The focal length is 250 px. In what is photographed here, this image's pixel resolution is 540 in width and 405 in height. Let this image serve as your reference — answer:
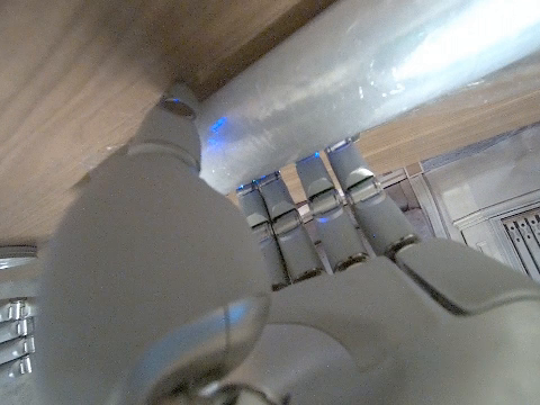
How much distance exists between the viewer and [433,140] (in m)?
0.328

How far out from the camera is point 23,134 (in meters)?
0.121

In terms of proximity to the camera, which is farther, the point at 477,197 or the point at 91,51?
the point at 477,197

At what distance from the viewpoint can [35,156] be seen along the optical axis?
14.0 centimetres

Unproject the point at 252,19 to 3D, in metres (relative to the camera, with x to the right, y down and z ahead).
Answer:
(-0.006, -0.062, 0.095)

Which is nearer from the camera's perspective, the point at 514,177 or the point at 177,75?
the point at 177,75

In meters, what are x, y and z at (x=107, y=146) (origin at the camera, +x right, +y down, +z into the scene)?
(-0.094, -0.029, 0.148)

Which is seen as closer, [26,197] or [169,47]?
[169,47]

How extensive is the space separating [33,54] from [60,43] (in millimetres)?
10

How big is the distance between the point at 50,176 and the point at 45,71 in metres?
0.093

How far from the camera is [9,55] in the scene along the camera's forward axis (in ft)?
0.283

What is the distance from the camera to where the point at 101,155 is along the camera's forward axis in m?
0.156

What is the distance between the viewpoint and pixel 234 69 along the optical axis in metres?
0.116

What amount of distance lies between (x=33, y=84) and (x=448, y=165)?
514 millimetres

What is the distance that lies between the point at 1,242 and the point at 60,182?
0.540 ft

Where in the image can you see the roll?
(403, 68)

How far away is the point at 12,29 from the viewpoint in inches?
3.13

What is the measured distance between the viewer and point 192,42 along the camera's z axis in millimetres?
99
